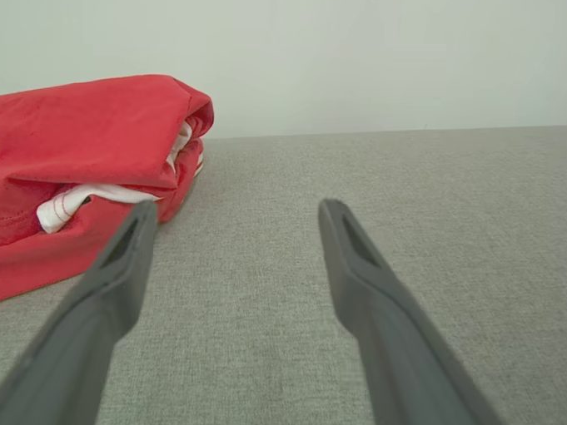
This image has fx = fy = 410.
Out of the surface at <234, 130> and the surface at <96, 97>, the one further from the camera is the surface at <234, 130>.
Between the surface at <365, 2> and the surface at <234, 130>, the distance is 26 cm.
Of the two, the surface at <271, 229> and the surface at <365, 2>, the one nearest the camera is the surface at <271, 229>.
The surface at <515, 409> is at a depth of 19 cm.
